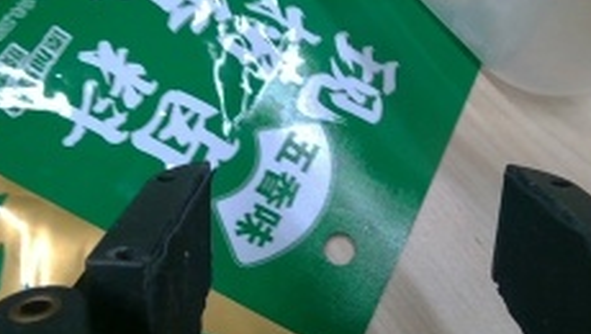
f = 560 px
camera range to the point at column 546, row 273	8 centimetres.
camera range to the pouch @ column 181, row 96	14 centimetres.
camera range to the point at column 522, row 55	13 centimetres.
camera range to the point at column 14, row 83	15 centimetres.
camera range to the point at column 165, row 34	15 centimetres.
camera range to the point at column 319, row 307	13 centimetres.
